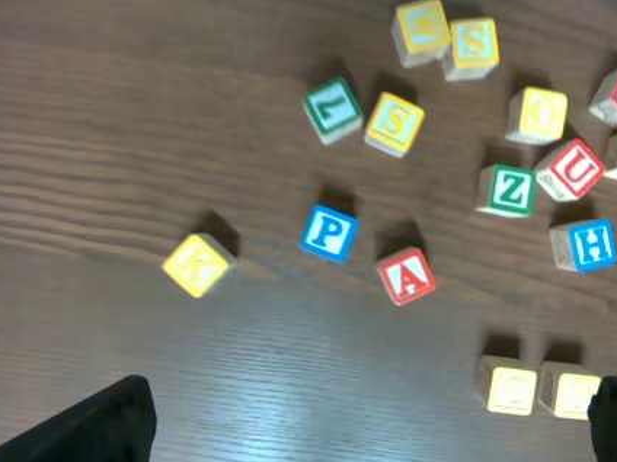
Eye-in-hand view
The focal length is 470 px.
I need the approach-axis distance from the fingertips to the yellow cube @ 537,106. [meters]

Still 0.249 m.

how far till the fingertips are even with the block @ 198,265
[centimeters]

Approximately 19.0 cm.

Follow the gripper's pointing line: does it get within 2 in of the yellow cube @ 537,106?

No

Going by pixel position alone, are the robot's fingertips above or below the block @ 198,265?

The robot's fingertips appear below the block @ 198,265 in the picture.

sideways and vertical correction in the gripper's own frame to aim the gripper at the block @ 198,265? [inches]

The in-plane displacement from the gripper axis to the block @ 198,265 amounts to 4.2 in to the left and 3.0 in down.

